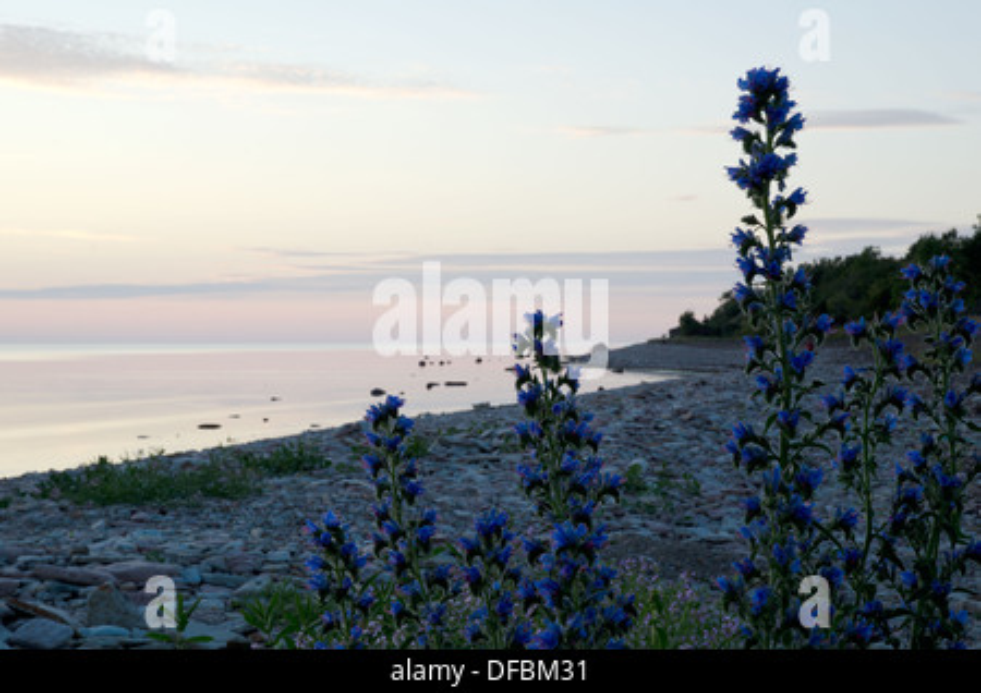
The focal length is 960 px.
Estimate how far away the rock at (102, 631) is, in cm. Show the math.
Opposite edges: (79, 631), (131, 631)
Real span ≈ 33.6 cm
Span in pixels = 131 − 79 = 52 px
Distance from the camera = focal length × real span / span in pixels = 960 × 33.6 / 52 = 620.3 cm
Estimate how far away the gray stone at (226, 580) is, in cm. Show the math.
Opposite edges: (201, 575), (245, 581)
Real span ≈ 35.9 cm
Span in pixels = √((245 − 201)² + (581 − 575)²) = 44 px
Distance from the camera = focal length × real span / span in pixels = 960 × 35.9 / 44 = 783.3 cm
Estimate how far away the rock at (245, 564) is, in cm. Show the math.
Opposite edges: (224, 562), (261, 563)
Real span ≈ 31.8 cm
Span in pixels = √((261 − 224)² + (563 − 562)²) = 37 px
Distance from the camera = focal length × real span / span in pixels = 960 × 31.8 / 37 = 825.1 cm
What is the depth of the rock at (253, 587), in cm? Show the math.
Opposite edges: (234, 595), (271, 577)
Real span ≈ 31.5 cm
Span in pixels = √((271 − 234)² + (595 − 577)²) = 41 px
Distance from the camera = focal length × real span / span in pixels = 960 × 31.5 / 41 = 737.6 cm
